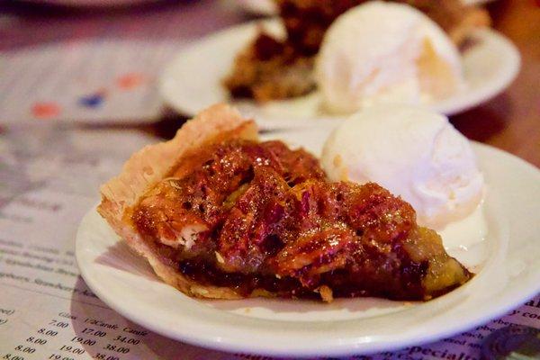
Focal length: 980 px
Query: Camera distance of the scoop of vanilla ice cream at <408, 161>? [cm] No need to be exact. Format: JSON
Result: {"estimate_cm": 33}
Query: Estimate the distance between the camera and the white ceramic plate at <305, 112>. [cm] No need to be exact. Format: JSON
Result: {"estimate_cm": 47}
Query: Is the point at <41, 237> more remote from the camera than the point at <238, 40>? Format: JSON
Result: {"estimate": false}
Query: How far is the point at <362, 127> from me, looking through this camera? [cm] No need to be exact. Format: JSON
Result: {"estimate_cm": 34}
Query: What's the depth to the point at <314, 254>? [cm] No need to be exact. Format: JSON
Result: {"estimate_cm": 29}
